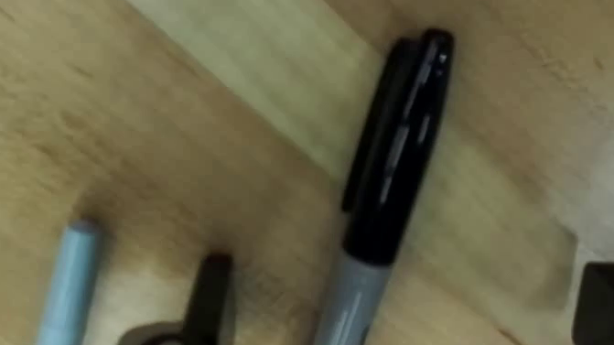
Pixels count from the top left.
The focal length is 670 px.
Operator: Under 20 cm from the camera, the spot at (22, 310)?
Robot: yes
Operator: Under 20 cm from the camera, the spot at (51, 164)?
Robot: yes
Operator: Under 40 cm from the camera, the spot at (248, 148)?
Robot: yes
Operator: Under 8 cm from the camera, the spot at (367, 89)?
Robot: no
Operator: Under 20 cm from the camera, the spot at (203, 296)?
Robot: yes
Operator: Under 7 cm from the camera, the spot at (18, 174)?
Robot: no
